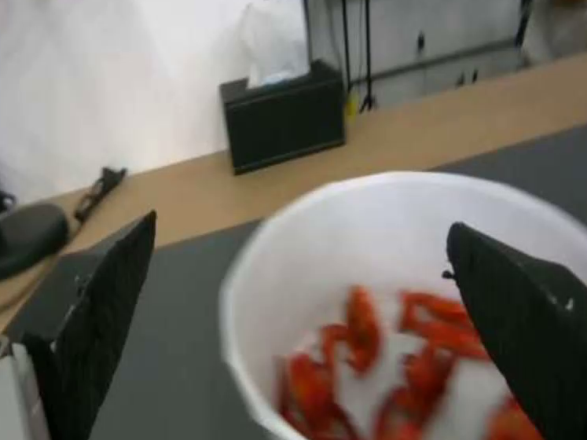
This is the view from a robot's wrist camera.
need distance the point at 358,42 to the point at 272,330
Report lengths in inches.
113.8 inches
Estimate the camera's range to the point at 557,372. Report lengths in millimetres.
86 millimetres
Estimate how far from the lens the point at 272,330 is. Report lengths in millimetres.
289 millimetres
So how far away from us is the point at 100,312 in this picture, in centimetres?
9.3 centimetres
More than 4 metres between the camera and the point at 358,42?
no
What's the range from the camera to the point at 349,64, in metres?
2.871 metres
